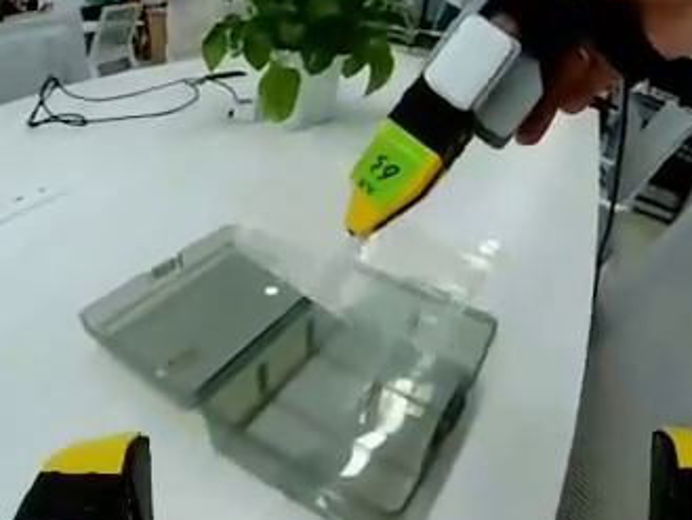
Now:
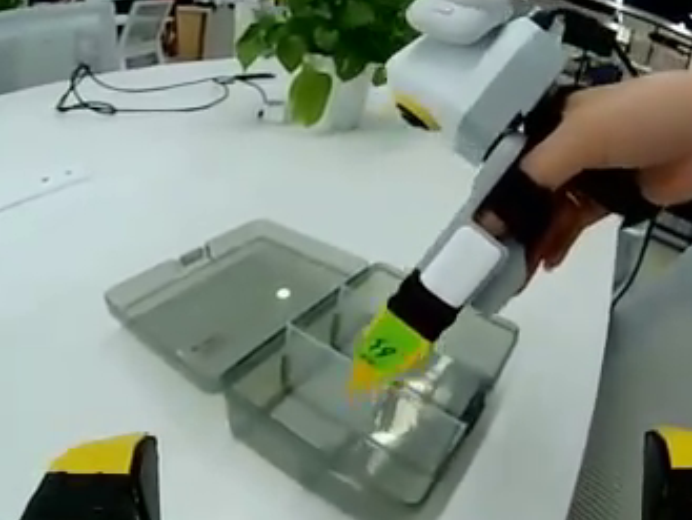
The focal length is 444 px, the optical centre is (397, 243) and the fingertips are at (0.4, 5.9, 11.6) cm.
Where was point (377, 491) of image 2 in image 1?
[358, 500]
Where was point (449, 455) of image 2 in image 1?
[431, 457]
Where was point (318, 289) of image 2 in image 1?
[292, 293]
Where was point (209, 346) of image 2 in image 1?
[185, 360]
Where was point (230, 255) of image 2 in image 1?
[202, 264]
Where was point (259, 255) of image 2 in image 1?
[230, 262]
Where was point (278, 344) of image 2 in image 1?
[254, 352]
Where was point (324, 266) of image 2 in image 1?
[297, 268]
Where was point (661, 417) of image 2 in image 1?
[651, 402]
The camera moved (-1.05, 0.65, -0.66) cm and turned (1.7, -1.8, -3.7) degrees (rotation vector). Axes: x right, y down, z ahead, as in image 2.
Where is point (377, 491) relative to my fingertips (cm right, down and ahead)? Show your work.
Same point in image 1: (358, 500)
Lens distortion: too large to triangulate
Depth: about 16.7 cm
Right of the camera: about -0.8 cm
Down from the camera: about 10.5 cm
Offset = (right, down, depth) - fingertips = (-0.8, 10.5, 16.7) - (0.4, 5.9, 11.6) = (-1.2, 4.6, 5.1) cm
Between the fingers? no
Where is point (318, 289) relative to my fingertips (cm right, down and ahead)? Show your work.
Same point in image 1: (292, 293)
Lens distortion: too large to triangulate
Depth: about 31.3 cm
Right of the camera = (x - centre x) * depth / focal length = (318 - 397) * 31.3 / 444 = -5.6 cm
Down from the camera = (y - centre y) * depth / focal length = (289 - 243) * 31.3 / 444 = 3.2 cm
Offset = (right, down, depth) - fingertips = (-5.6, 3.2, 31.3) - (0.4, 5.9, 11.6) = (-6.0, -2.7, 19.7) cm
Between the fingers? no
